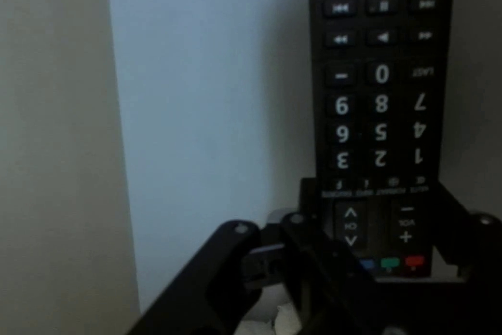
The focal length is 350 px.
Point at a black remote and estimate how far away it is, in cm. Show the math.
Pixel: (380, 26)
Endpoints: (315, 132), (441, 132)
Span in pixels = 441 - 315 = 126 px
Actual span ≈ 4.4 cm
Distance from the camera = focal length · actual span / span in pixels = 350 · 4.4 / 126 = 12.2 cm
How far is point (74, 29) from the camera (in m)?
0.149
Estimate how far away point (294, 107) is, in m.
0.176
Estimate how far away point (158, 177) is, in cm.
19.5
